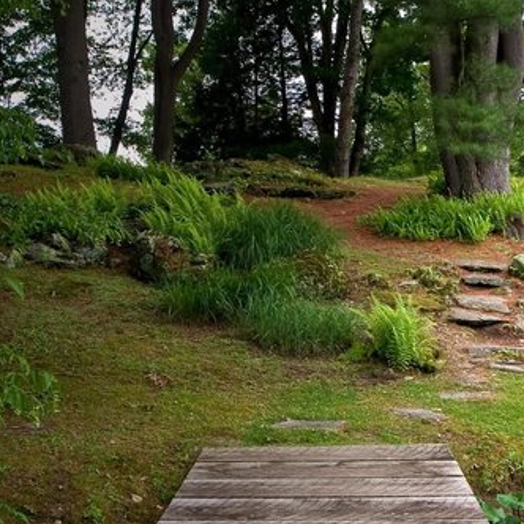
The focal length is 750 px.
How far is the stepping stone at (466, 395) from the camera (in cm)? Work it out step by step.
Edges: (438, 395), (493, 395)
Physical span ≈ 33.5 cm
Apparent span = 493 - 438 = 55 px
Depth = focal length * physical span / apparent span = 750 * 33.5 / 55 = 456.8 cm
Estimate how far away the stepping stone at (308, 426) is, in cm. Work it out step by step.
Edges: (272, 424), (345, 426)
Physical span ≈ 38.3 cm
Apparent span = sqrt((345 - 272)^2 + (426 - 424)^2) = 73 px
Depth = focal length * physical span / apparent span = 750 * 38.3 / 73 = 393.5 cm
